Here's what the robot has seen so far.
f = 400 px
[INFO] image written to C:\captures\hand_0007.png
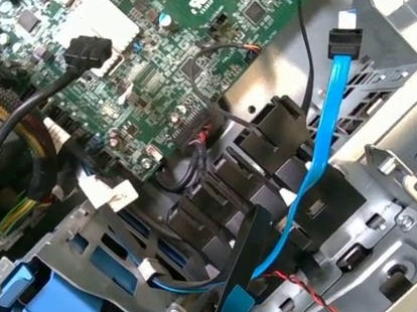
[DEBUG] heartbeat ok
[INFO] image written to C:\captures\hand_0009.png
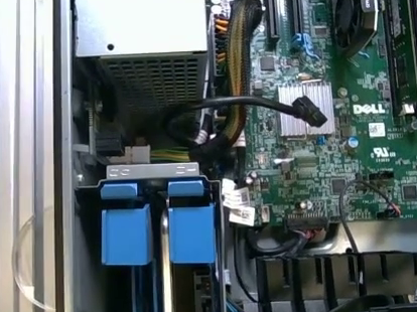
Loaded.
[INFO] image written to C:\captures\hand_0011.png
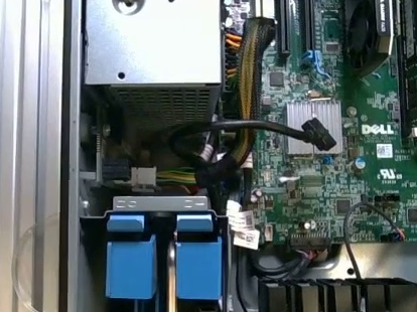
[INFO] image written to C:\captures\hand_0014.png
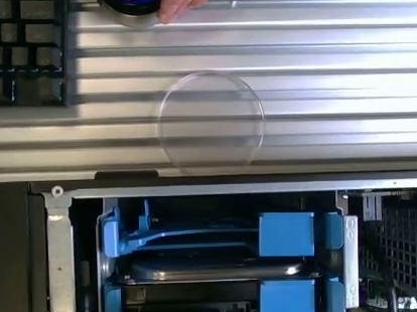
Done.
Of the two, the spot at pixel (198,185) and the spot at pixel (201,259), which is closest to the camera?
the spot at pixel (198,185)

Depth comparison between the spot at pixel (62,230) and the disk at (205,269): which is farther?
the disk at (205,269)

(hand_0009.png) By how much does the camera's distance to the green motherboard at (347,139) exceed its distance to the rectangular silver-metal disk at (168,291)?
15.3 cm

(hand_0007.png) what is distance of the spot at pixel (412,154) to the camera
22.4 cm

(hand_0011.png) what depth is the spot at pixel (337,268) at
33.4 cm

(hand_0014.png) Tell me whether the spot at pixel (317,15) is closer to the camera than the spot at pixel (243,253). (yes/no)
no

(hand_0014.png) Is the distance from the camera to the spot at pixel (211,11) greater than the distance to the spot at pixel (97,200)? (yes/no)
yes

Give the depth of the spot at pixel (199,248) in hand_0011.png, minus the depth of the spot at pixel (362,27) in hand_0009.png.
-10.4 cm

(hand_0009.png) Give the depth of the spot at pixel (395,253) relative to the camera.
25.1 cm

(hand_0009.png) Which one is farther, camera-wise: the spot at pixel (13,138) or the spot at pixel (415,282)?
the spot at pixel (13,138)

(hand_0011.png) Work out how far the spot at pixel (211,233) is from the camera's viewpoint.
18.5 cm

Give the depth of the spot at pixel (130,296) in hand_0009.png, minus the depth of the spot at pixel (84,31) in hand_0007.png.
-7.0 cm

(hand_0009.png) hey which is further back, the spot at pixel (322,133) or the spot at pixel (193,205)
the spot at pixel (322,133)

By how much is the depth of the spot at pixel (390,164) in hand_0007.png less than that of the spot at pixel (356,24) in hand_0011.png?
14.5 cm

